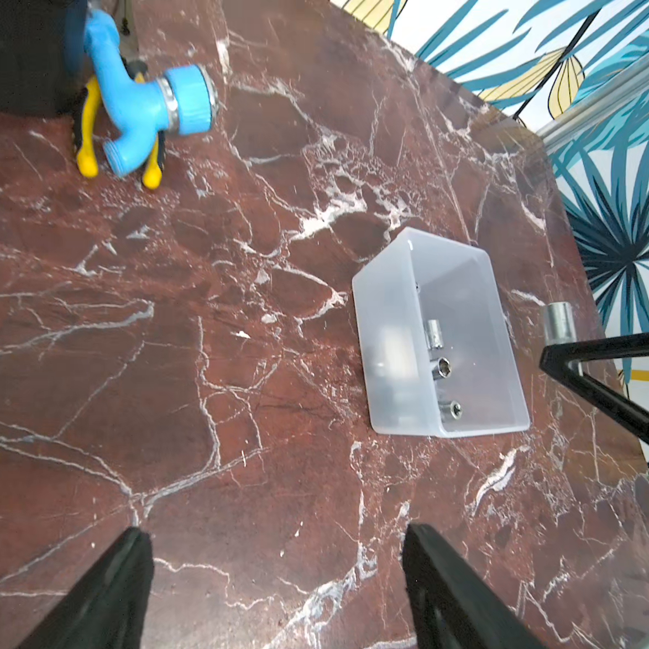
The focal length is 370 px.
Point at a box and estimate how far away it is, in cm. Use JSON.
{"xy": [380, 321], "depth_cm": 29.8}
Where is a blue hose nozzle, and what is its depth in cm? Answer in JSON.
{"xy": [150, 104], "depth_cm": 23.6}
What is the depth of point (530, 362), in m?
0.456
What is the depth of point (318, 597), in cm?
24.3
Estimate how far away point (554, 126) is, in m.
0.708
